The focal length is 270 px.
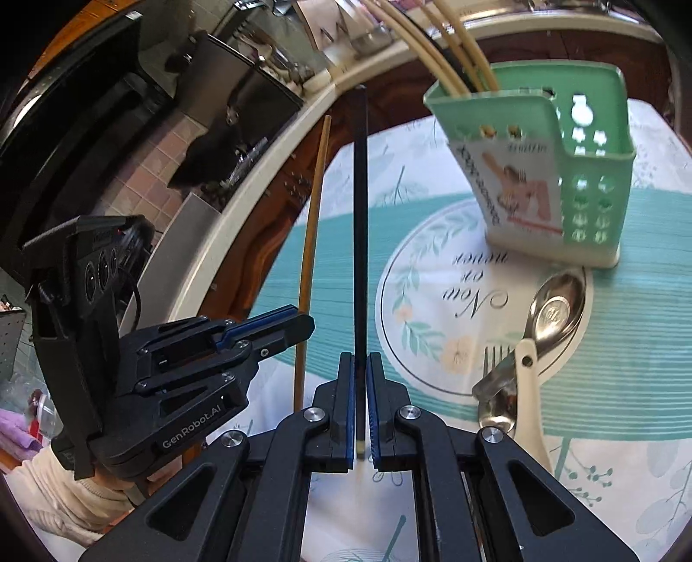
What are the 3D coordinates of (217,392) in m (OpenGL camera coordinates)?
(-0.056, -0.038, -0.091)

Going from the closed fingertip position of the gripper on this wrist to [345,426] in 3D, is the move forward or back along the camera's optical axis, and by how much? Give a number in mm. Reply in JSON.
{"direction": "back", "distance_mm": 53}

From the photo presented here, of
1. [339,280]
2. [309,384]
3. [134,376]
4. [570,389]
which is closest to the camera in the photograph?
[134,376]

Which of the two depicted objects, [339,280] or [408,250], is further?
[339,280]

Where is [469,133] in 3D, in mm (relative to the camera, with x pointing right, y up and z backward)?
(63, 91, -119)

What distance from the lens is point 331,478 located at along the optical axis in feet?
0.61

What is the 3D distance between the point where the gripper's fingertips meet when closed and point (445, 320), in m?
0.10

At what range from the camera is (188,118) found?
80.3 cm

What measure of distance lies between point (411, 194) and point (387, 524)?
1.115 ft

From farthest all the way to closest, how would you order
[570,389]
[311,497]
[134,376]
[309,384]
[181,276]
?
[181,276] → [309,384] → [311,497] → [570,389] → [134,376]

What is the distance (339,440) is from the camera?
72 mm

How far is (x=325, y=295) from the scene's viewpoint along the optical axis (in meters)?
0.30

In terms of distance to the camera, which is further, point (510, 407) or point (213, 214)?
point (213, 214)

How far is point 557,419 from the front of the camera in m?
0.12

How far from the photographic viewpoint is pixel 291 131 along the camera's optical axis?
1.882 ft

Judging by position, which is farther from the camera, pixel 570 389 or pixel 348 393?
pixel 570 389

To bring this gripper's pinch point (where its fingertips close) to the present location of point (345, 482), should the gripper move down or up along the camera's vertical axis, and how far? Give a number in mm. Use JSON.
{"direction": "down", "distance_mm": 114}

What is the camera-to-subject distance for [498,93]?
8.5cm

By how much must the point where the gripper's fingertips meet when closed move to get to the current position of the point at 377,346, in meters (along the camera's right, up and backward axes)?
(0.018, -0.007, -0.100)

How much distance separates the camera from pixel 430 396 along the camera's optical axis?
179mm

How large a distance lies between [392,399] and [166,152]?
1.23m

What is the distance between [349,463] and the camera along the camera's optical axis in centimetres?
6.7

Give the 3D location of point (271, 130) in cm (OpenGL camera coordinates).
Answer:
(-30.5, 59.8, -78.4)

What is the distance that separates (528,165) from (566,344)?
0.386ft

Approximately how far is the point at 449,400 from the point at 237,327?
0.15 meters

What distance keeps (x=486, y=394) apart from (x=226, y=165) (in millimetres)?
885

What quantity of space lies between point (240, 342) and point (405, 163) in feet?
1.11
